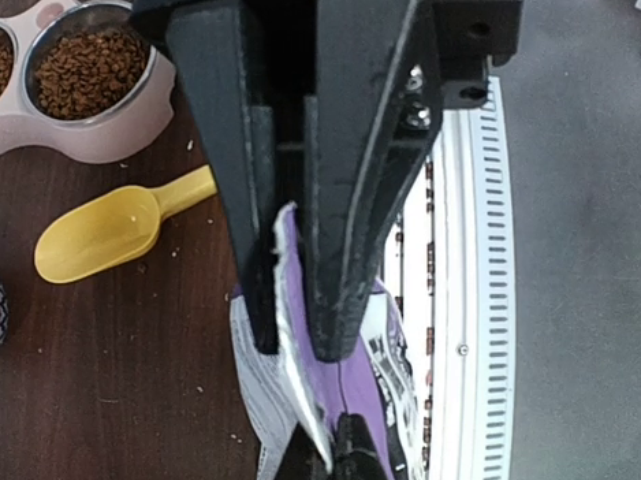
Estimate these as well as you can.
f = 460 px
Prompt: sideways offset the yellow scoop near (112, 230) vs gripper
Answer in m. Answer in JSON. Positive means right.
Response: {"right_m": -0.183}

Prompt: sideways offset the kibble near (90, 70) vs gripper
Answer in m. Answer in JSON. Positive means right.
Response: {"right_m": -0.219}

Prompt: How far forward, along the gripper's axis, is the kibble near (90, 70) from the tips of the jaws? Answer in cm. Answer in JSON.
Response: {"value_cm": 32.0}

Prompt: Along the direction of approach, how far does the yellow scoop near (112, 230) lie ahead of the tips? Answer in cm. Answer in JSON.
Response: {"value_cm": 24.8}

